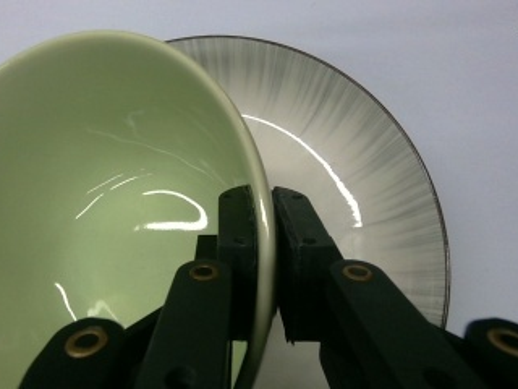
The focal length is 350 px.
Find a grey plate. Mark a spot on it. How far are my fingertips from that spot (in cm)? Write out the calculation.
Where the fingertips would meet: pixel (258, 214), depth ≈ 11.2 cm
Grey plate: pixel (374, 177), depth ≈ 13.7 cm
Ahead = object depth - fingertip depth = 13.7 - 11.2 = 2.5 cm
Right of the fingertips ≈ 4.7 cm
Down from the fingertips ≈ -1.3 cm
Straight-line distance = √(ahead² + right² + down²) = √(2.5² + 4.7² + (-1.3)²) = 5.5 cm
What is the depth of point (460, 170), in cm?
14.4
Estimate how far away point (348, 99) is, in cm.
13.9
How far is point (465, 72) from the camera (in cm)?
15.8
